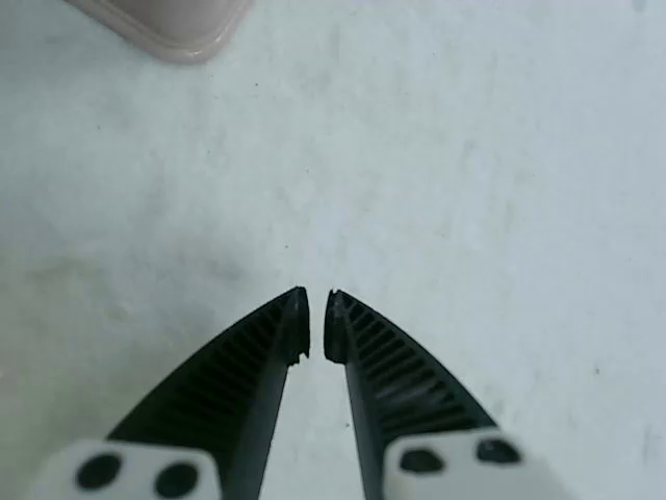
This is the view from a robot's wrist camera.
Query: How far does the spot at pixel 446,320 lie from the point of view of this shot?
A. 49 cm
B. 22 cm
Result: B
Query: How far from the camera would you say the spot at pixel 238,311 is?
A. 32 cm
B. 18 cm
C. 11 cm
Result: B
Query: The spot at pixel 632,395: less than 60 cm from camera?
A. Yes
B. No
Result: A
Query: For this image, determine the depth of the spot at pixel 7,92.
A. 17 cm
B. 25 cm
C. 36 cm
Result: A
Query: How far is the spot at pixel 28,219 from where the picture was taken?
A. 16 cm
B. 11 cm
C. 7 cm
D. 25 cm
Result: A
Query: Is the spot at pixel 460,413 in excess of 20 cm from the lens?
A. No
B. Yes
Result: A
